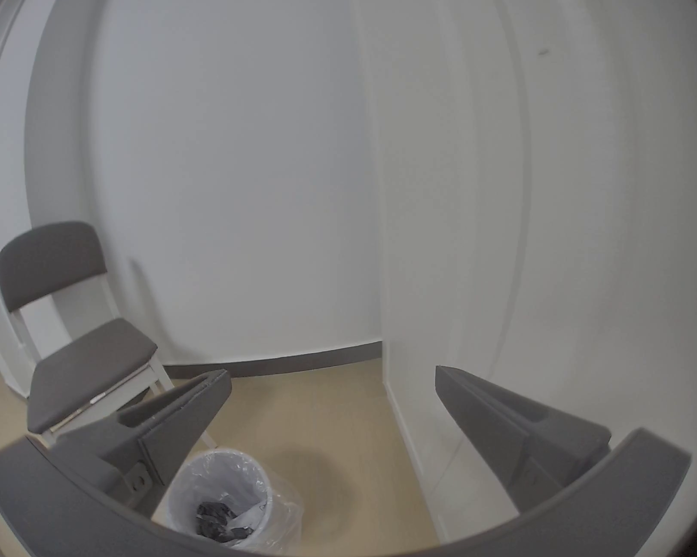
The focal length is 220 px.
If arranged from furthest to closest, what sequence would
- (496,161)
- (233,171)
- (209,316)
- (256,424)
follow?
1. (209,316)
2. (256,424)
3. (233,171)
4. (496,161)

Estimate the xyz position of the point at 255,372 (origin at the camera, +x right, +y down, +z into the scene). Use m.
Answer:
(-0.399, 0.417, 0.882)

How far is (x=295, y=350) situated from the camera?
2.862ft

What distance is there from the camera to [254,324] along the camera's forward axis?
801 millimetres

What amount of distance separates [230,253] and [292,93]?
55.6cm

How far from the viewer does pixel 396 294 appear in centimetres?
45.0

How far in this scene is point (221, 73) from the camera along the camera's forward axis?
0.452 meters

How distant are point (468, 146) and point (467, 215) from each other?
65 millimetres

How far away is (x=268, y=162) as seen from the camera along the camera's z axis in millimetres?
598

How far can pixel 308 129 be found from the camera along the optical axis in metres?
0.578

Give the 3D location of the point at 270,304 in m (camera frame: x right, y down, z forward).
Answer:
(-0.282, 0.098, 0.779)

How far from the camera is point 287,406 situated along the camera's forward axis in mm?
748

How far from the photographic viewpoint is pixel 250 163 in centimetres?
59.0

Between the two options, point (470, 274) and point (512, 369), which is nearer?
point (512, 369)

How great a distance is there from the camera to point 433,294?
0.957ft

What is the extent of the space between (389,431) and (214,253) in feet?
2.701

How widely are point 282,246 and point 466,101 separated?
647 millimetres

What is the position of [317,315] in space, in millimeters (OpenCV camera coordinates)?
(-115, 138, 826)

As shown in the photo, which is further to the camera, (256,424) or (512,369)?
(256,424)

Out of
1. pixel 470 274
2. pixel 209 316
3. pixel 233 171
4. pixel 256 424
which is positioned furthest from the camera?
pixel 209 316

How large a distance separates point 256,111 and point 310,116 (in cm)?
16.8

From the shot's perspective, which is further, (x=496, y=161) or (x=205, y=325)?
(x=205, y=325)

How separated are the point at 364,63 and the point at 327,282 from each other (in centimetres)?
64.7
